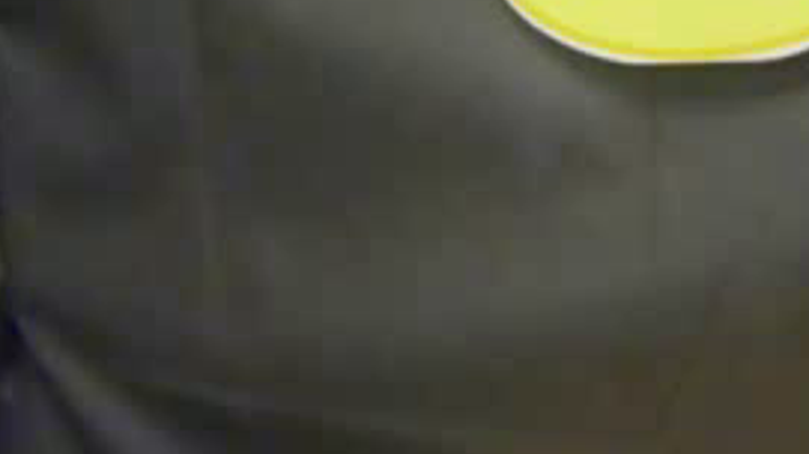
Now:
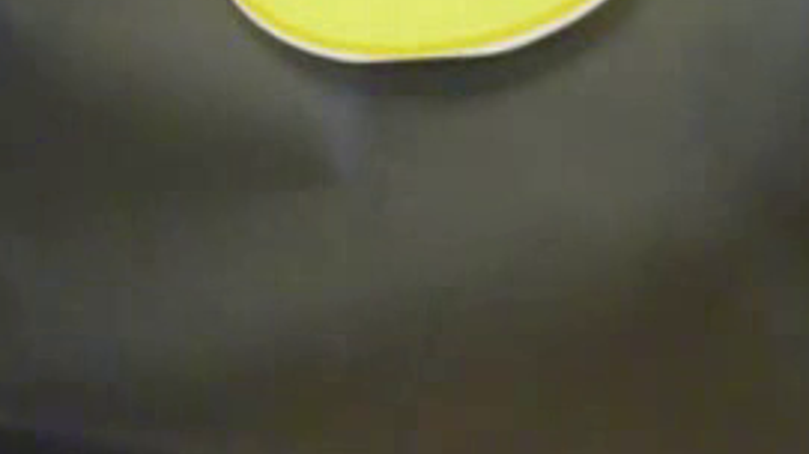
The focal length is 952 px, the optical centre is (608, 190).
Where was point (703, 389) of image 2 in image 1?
out of view
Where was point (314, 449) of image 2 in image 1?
[567, 436]
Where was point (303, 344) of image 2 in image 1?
[566, 335]
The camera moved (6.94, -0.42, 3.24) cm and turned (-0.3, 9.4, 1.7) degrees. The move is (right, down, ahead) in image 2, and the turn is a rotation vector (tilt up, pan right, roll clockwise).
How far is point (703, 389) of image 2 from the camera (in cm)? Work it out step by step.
In image 1: out of view, so can't triangulate
Depth ≈ 56.4 cm
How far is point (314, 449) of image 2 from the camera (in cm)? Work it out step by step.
In image 1: (567, 436)
Lens distortion: too large to triangulate
Depth ≈ 59.6 cm
